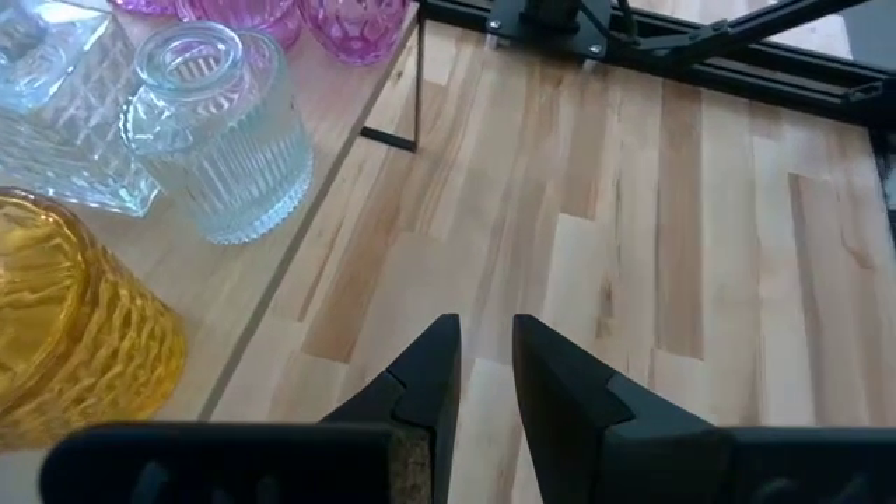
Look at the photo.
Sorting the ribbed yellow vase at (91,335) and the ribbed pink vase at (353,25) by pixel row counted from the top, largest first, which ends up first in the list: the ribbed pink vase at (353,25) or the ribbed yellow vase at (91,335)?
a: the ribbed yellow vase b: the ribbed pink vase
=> a
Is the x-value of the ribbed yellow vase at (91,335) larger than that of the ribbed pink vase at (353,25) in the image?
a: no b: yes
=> a
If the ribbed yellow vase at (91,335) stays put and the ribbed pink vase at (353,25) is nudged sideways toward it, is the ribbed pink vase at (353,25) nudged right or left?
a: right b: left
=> b
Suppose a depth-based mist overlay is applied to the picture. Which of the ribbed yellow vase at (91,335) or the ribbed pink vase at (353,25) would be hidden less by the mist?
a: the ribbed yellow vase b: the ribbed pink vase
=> a
